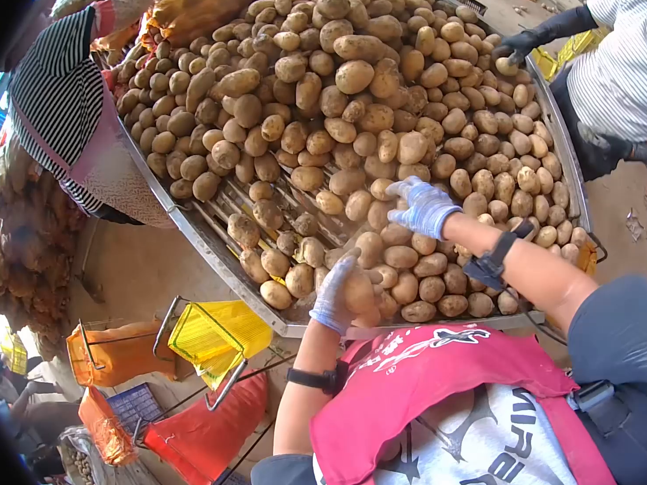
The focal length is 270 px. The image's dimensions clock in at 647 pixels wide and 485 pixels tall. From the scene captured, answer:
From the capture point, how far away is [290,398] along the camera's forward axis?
0.331 metres

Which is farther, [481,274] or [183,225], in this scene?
[183,225]

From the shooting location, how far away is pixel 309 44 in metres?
0.440

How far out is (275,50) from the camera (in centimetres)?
46.5

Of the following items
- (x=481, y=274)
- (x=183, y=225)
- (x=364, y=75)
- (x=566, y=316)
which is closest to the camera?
(x=566, y=316)

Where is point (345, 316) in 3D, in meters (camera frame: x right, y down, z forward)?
(0.031, 0.112, 0.398)

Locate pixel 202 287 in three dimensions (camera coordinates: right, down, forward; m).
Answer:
(-0.747, 0.273, 1.521)

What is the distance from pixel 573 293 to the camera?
0.702 ft

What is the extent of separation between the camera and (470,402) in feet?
0.521

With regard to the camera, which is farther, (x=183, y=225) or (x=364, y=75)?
(x=183, y=225)

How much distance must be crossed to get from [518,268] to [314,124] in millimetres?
467

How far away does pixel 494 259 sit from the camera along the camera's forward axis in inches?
11.86

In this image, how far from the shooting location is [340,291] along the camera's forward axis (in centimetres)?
38.8

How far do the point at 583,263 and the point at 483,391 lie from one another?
74.2 cm

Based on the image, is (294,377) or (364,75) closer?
(294,377)

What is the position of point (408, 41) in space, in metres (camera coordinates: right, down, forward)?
(0.184, -0.501, 0.509)

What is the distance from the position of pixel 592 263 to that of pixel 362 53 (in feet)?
2.780

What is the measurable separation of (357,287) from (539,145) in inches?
21.77

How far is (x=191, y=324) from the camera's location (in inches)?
28.95

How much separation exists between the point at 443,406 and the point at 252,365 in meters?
1.396

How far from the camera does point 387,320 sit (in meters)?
0.491

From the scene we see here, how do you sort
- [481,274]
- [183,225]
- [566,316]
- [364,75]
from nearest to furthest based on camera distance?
[566,316] → [481,274] → [364,75] → [183,225]

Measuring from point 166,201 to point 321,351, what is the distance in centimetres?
47.3
